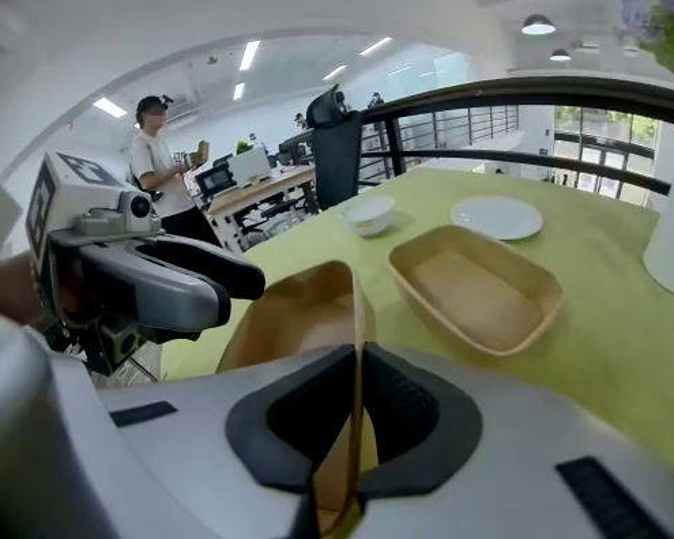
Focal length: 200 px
Find a plate. Give the pixel, then the depth in feet. Write 'can't see it' for anything that's not in the picture.
<497, 217>, 0.9 feet
Can the camera see the bowl right now? (Y/N)
Y
